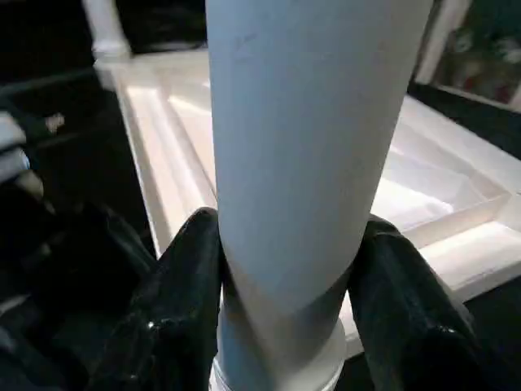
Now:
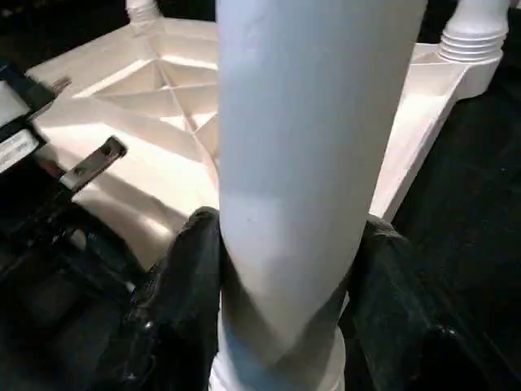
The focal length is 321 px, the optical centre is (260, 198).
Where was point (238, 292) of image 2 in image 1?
on the gripper
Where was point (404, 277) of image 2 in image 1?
on the gripper
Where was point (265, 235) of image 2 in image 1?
moved
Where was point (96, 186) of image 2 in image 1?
hidden
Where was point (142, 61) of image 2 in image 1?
hidden
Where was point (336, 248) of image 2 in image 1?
on the gripper
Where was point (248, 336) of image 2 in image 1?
on the gripper
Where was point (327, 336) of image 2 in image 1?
on the gripper
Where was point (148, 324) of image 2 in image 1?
on the gripper
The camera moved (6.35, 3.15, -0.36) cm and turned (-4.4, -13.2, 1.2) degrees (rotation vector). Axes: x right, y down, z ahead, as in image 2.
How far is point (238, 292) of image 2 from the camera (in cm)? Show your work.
Match in image 1: it moves with the camera, so can't triangulate
Depth: about 7.4 cm
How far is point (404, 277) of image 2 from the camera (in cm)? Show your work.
Match in image 1: it moves with the camera, so can't triangulate
Depth: about 5.8 cm
